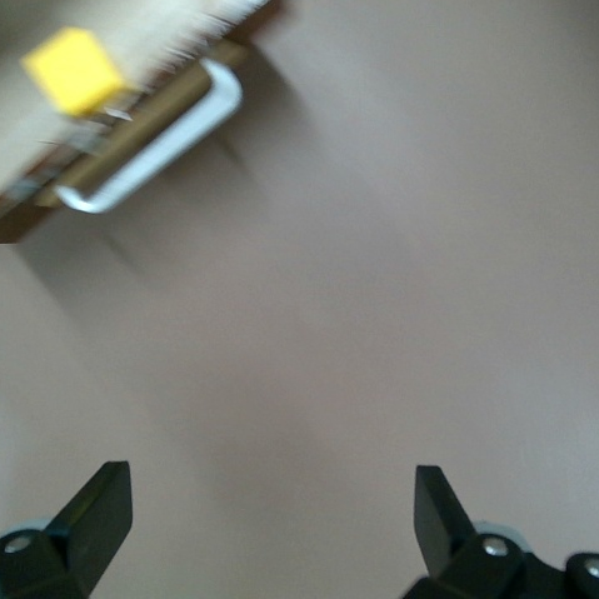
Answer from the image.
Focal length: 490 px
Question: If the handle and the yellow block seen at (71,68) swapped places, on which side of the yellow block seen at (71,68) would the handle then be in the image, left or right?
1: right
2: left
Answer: 2

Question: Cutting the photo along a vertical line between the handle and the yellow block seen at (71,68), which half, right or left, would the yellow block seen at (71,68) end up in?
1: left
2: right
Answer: 1

